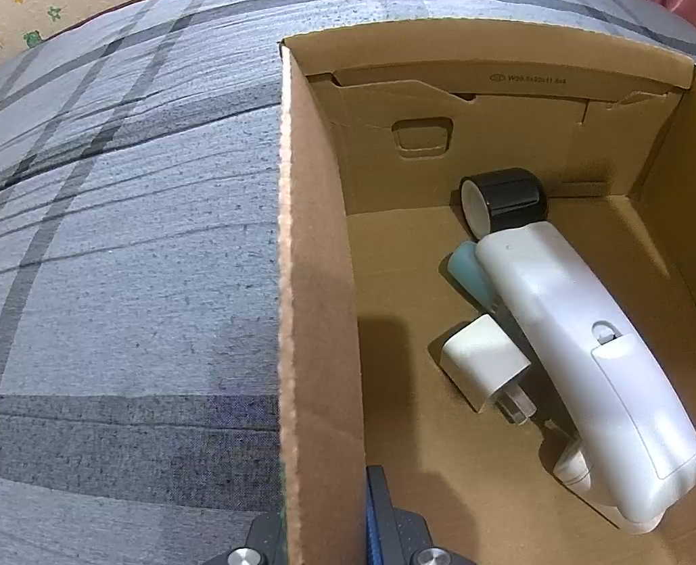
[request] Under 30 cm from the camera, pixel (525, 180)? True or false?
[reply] true
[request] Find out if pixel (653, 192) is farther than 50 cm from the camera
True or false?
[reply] false
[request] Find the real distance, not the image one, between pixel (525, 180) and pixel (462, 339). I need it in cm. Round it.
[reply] 10
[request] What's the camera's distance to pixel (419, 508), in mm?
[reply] 150
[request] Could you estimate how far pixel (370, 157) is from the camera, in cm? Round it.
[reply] 21
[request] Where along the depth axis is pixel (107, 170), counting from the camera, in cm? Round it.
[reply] 31
